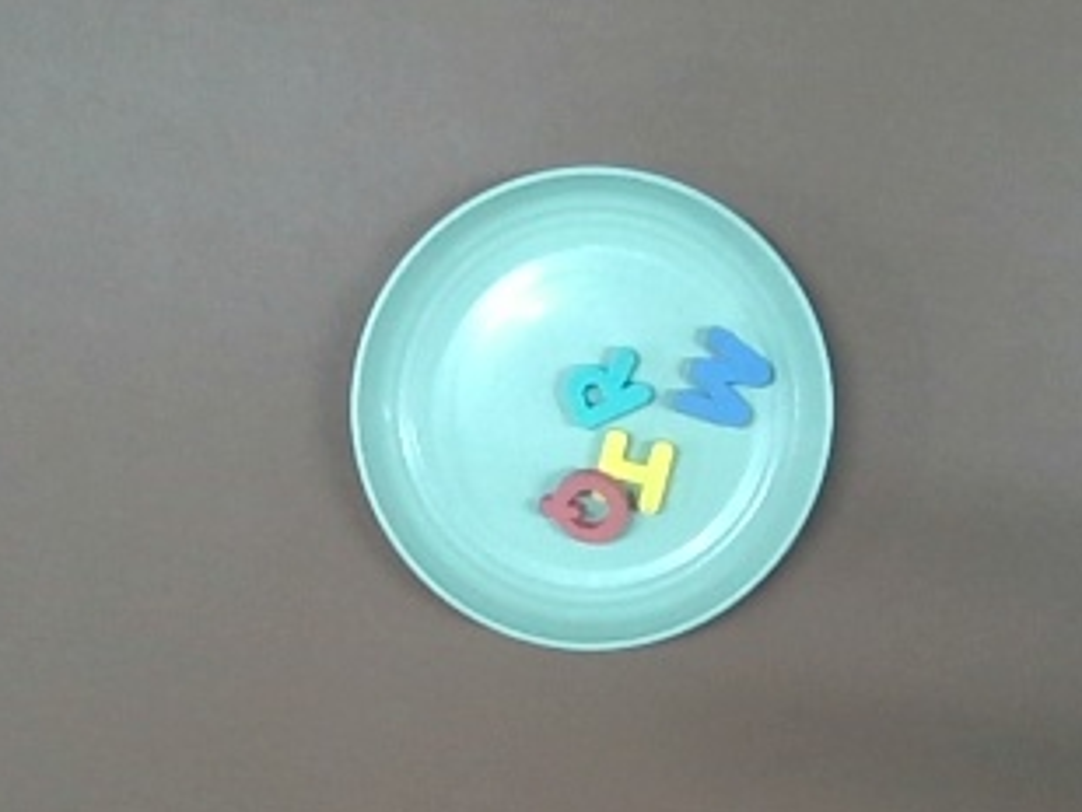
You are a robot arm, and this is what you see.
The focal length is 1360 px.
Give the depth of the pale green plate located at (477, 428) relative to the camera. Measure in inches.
roughly 23.1 inches
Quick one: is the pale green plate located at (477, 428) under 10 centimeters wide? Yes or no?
no
